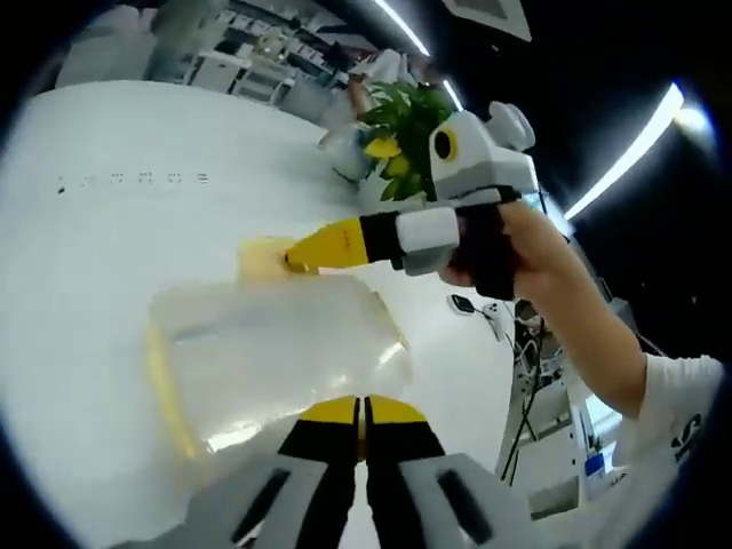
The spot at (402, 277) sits 441mm from the camera.
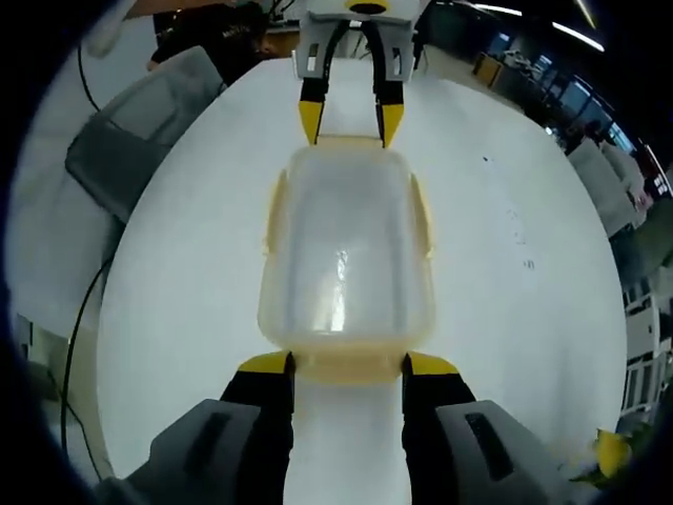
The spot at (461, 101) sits 456mm from the camera.
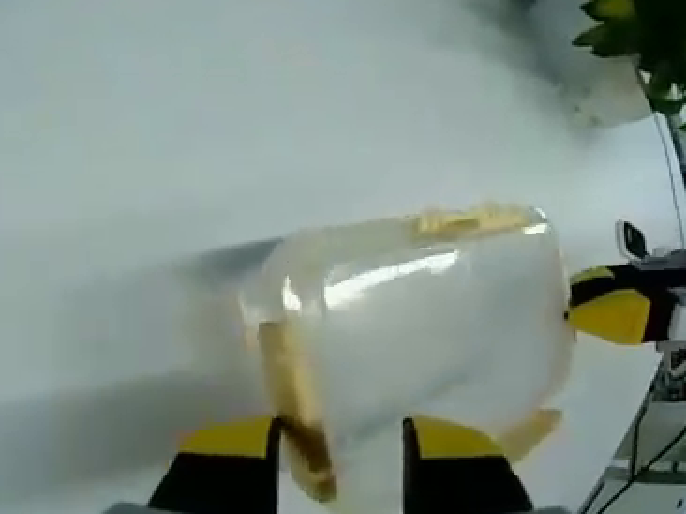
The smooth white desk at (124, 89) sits 160mm from the camera.
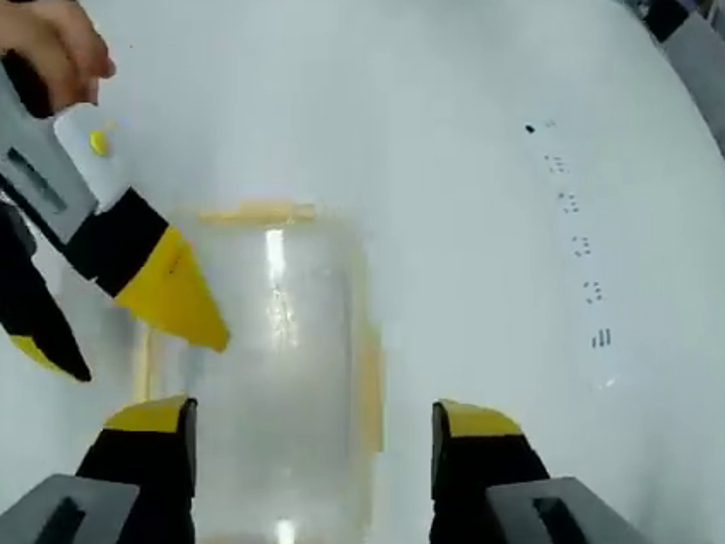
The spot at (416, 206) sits 276mm from the camera.
